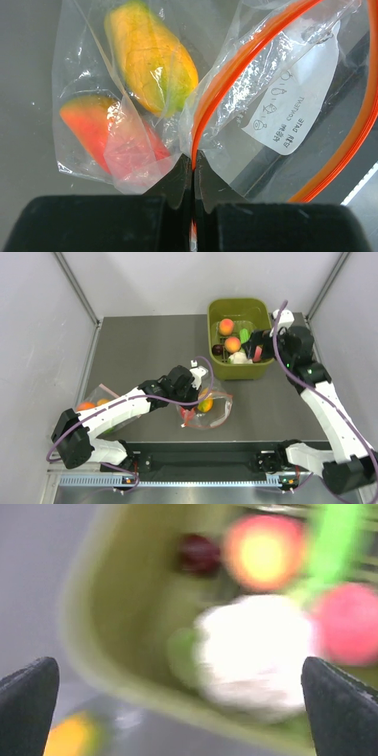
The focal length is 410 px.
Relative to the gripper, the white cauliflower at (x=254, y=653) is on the right.
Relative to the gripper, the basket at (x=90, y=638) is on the left.
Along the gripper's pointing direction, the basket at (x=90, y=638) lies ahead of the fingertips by 0.106 m.
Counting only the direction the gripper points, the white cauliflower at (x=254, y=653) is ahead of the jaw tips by 0.116 m.
